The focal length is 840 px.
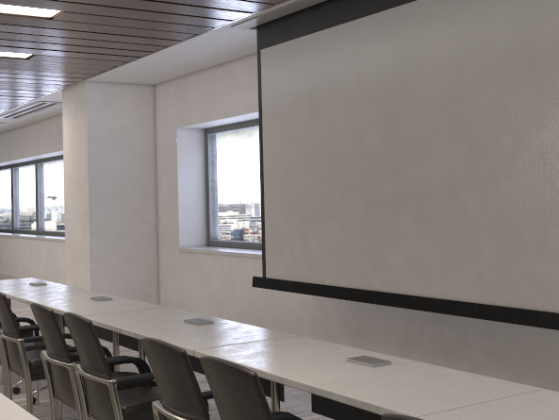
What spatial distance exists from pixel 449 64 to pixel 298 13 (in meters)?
1.80

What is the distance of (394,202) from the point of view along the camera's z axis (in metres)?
5.62

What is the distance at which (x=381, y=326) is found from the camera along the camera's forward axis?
6.78 metres

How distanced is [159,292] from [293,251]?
416 centimetres

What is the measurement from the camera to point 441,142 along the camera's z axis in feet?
17.1

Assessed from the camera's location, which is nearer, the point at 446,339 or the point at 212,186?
the point at 446,339

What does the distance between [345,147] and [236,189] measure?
146 inches

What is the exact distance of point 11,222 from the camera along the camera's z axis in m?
17.9

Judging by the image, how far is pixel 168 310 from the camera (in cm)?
523

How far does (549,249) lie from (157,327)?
2163mm

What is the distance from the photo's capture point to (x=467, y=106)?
197 inches

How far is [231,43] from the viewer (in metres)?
7.82

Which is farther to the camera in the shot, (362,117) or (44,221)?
(44,221)

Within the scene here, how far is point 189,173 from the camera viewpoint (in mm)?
10035

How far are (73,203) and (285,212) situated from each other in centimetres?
453

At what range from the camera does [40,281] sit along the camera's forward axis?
7.54 metres

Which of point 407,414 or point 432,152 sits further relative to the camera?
point 432,152

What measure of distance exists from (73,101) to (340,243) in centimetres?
545

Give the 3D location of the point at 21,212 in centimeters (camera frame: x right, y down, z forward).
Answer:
(-525, 5, 1724)

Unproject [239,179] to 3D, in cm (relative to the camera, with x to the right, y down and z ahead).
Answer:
(-45, -35, 955)

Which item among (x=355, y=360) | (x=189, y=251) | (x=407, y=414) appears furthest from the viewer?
(x=189, y=251)

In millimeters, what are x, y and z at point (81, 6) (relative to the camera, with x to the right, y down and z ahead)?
(-1008, -1039, 4274)

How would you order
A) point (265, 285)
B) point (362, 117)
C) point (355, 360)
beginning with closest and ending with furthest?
point (355, 360), point (362, 117), point (265, 285)
